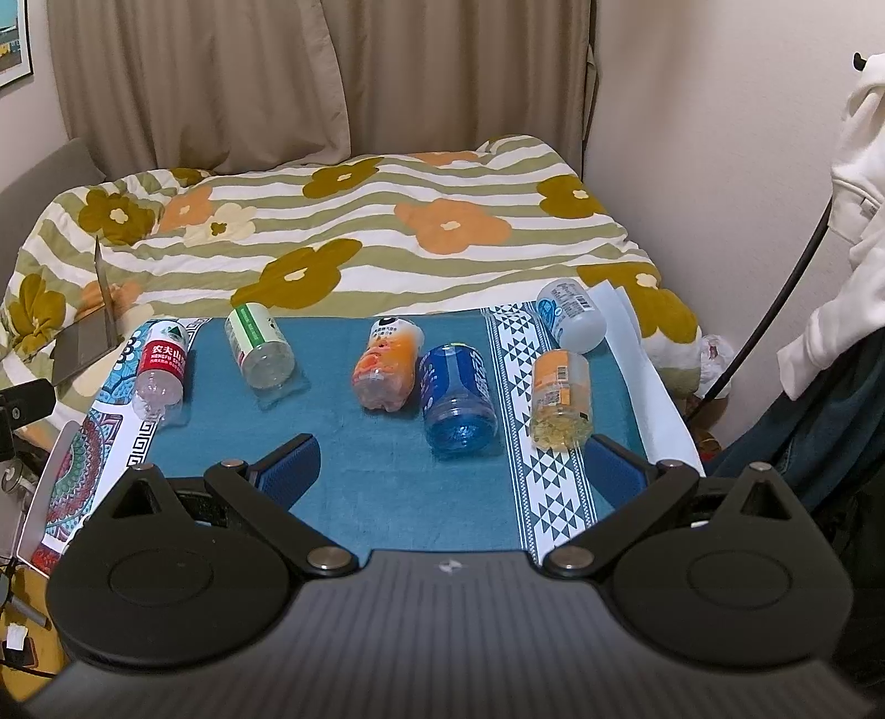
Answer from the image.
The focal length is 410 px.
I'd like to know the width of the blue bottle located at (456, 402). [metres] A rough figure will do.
0.06 metres.

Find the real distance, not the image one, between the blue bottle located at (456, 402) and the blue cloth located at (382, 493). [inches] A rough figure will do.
4 inches.

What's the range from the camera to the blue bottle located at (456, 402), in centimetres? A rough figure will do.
35 centimetres.

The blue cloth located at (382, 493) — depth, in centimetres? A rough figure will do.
35 centimetres.

